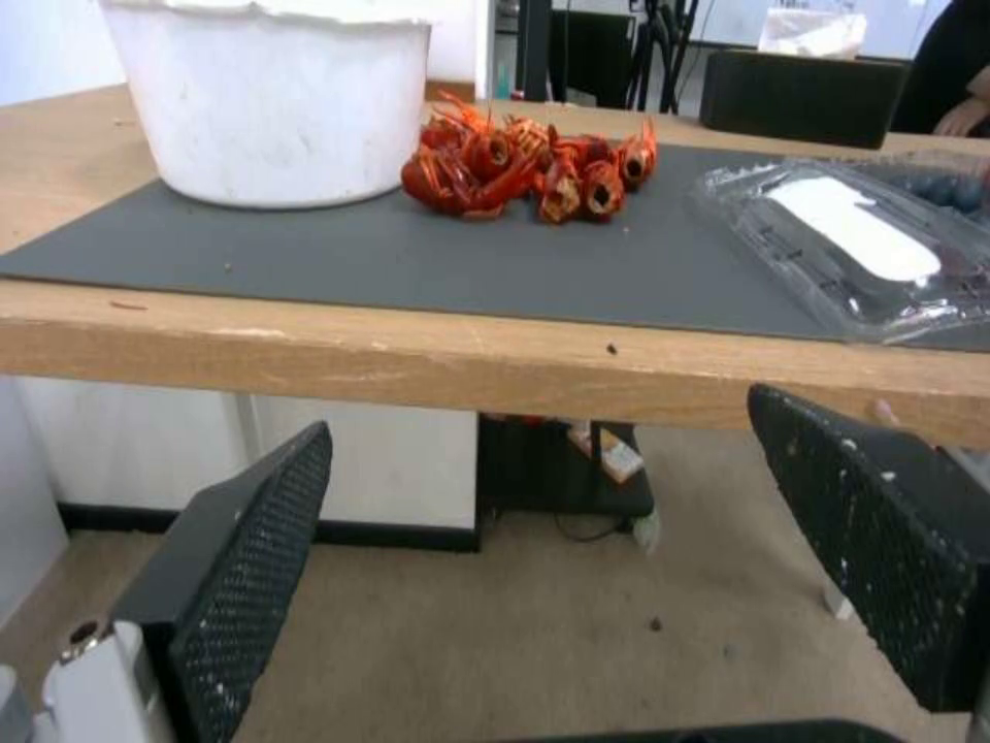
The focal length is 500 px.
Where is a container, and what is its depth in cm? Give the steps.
Location: (276, 104)
Opposite edges: (135, 104), (422, 104)
Apparent size = 422 - 135 = 287 px
True size ≈ 17.9 cm
Distance = focal length × true size / apparent size = 500 × 17.9 / 287 = 31.2 cm
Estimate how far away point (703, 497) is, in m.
1.335
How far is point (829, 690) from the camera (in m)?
0.979
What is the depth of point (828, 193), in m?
0.308
